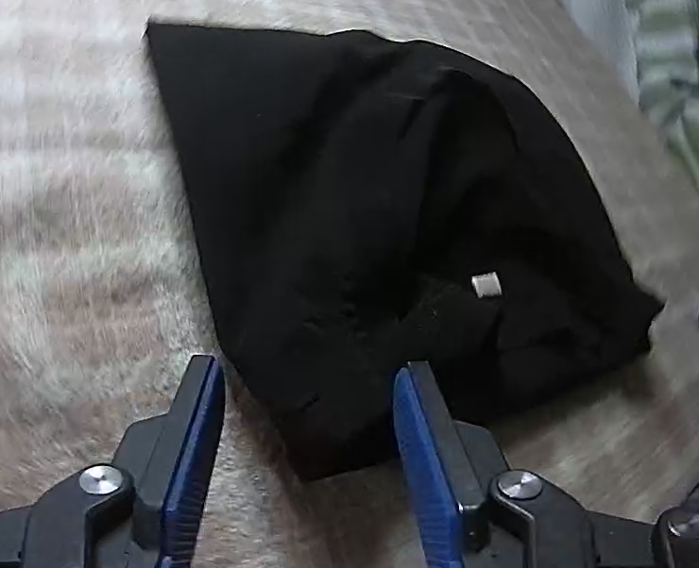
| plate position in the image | No plate in view. |
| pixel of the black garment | 390,218 |
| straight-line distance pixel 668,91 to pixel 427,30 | 33.1 cm. |
